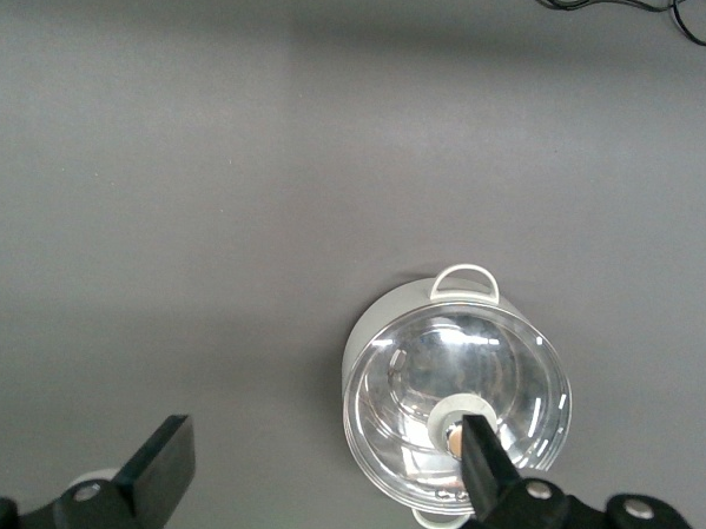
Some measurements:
<question>Report the depth value at the spot at (114,166).
[A] 56.8 centimeters
[B] 27.0 centimeters
[C] 12.9 centimeters</question>
<answer>A</answer>
<question>Which of the spot at (81,509) and the spot at (328,354) is at the greater distance from the camera?
[A] the spot at (328,354)
[B] the spot at (81,509)</question>
<answer>A</answer>
<question>In this photo, does the spot at (289,398) lie less than 100 centimeters from the point the shot was taken from?
[A] No
[B] Yes</question>
<answer>B</answer>
<question>How far away does the spot at (176,32) sit from the point where this was shot?
[A] 24.2 centimeters
[B] 16.1 centimeters
[C] 54.4 centimeters
[D] 36.3 centimeters</question>
<answer>C</answer>
<question>how far away is the spot at (581,87) from the camera in this shot
[A] 26.3 centimeters
[B] 38.2 centimeters
[C] 55.4 centimeters</question>
<answer>C</answer>
